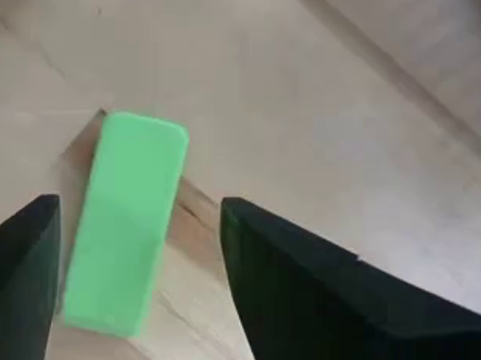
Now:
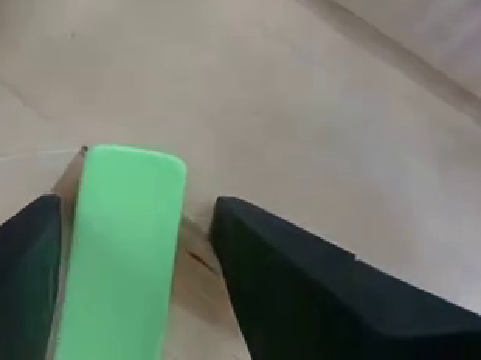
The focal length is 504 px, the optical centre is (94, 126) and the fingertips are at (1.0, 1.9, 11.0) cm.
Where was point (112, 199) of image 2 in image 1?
[123, 159]
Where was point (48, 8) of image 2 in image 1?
out of view
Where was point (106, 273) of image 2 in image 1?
[111, 225]
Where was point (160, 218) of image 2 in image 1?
[163, 180]
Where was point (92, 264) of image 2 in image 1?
[100, 215]
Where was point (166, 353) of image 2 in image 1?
[156, 291]
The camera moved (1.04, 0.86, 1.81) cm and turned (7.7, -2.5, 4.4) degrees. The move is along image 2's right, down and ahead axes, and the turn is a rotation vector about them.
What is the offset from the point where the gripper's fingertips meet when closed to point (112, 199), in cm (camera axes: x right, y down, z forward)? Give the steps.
Same point in image 1: (123, 159)
Lens distortion: small
Corrected for the turn = (123, 159) rotated by (-7.7, 2.5, -4.4) degrees = (151, 225)
Parallax in x = 151 - 112 = 39 px
Pixels from centre = 151 - 94 = 57 px
Depth = (focal length * move right - pixels from centre * move ahead) / parallax = (504 * 1.04 - 57 * 1.81) / 39 = (524.16 - 103.17) / 39 = 420.99 / 39 = 10.8 cm
Right of the camera = (x - centre x) * depth / focal length = (112 - 94) * 10.8 / 504 = 0.4 cm
Down from the camera = (y - centre y) * depth / focal length = (199 - 126) * 10.8 / 504 = 1.6 cm
Offset = (right, down, depth) - fingertips = (0.4, 1.6, 10.8) - (1.0, 1.9, 11.0) = (-0.6, -0.3, -0.2) cm
Between the fingers? yes
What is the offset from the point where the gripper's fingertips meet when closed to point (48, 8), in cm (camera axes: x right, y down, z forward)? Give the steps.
Same point in image 1: out of view, so can't triangulate
Estimated depth ~ 11.6 cm
Right of the camera = (x - centre x) * depth / focal length = (48 - 94) * 11.6 / 504 = -1.1 cm
Down from the camera = (y - centre y) * depth / focal length = (8 - 126) * 11.6 / 504 = -2.7 cm
Offset = (right, down, depth) - fingertips = (-1.1, -2.7, 11.6) - (1.0, 1.9, 11.0) = (-2.1, -4.6, 0.6) cm
Between the fingers? no
